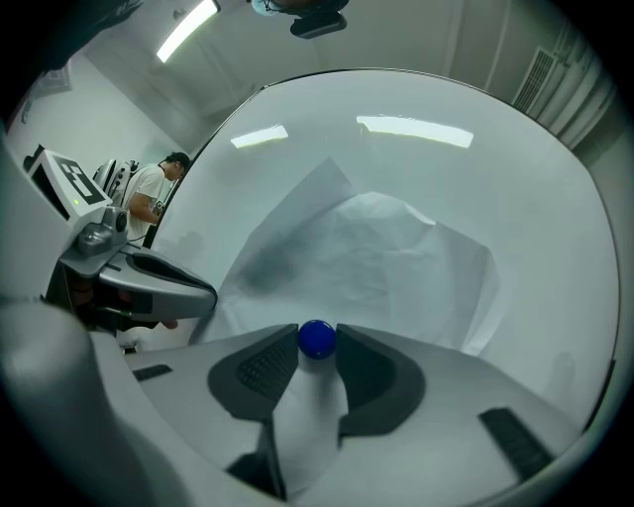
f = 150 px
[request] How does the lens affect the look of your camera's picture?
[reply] It gives a wide, curved fisheye view with dark corners.
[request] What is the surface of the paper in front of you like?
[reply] It is plain and looks creased and wrinkled.
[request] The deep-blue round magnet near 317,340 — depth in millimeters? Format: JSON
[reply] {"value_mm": 110}
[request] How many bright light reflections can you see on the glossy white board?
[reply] Two reflections.
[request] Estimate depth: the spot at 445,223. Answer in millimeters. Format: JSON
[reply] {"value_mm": 98}
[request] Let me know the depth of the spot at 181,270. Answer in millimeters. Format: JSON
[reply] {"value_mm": 109}
